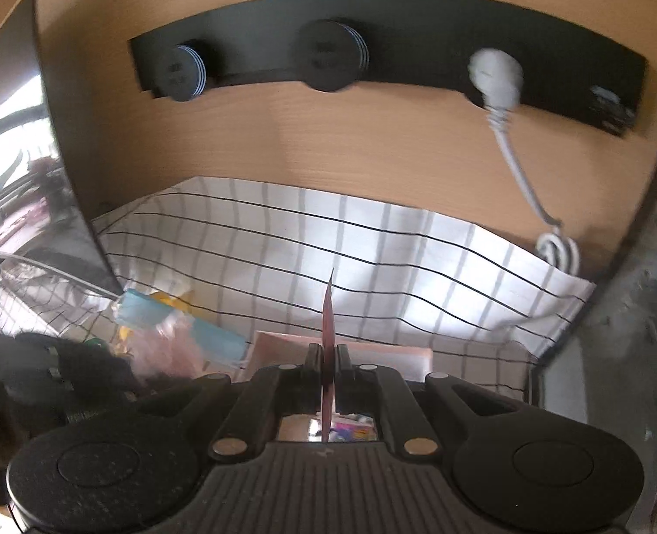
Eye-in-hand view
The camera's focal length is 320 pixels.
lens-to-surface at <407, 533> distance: 0.04 m
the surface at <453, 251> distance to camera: 0.33 m
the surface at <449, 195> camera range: 0.30 m
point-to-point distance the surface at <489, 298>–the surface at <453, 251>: 0.07 m
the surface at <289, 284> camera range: 0.39 m
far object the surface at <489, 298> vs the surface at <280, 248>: the surface at <280, 248>
